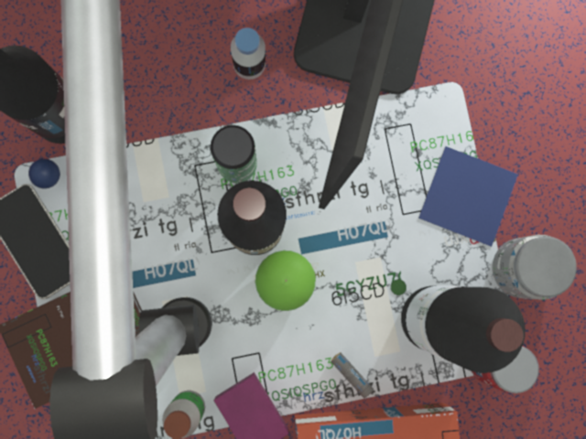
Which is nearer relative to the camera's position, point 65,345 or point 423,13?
point 65,345

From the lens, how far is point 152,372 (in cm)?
51.5

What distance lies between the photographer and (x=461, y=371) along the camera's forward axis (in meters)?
1.00

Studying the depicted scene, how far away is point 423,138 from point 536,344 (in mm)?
315

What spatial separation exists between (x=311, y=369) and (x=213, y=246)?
208mm

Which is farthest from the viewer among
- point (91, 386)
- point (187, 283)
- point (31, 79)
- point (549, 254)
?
point (187, 283)

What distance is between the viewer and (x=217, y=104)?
3.344 feet

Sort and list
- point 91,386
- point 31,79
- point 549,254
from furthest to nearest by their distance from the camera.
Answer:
point 549,254 → point 31,79 → point 91,386

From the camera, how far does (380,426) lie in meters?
0.92

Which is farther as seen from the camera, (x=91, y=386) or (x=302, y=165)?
(x=302, y=165)

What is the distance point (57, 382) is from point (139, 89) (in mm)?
610

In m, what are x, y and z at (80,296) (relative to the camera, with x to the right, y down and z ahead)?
(-0.139, 0.051, 0.491)

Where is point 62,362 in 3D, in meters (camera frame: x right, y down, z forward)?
(-0.294, 0.183, 0.958)

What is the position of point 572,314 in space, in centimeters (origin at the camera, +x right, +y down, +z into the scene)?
(37.7, 12.8, 101.1)

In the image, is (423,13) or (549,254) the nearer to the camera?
(549,254)

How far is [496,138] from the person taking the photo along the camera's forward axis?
1.03 m

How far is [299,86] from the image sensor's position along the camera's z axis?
102.5 cm

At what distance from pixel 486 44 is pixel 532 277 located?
338mm

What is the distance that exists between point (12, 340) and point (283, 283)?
356 millimetres

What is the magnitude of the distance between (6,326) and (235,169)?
36.5cm

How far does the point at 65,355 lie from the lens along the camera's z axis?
0.96m

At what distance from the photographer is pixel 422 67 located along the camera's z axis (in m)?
1.03

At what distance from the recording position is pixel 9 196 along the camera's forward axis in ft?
3.25
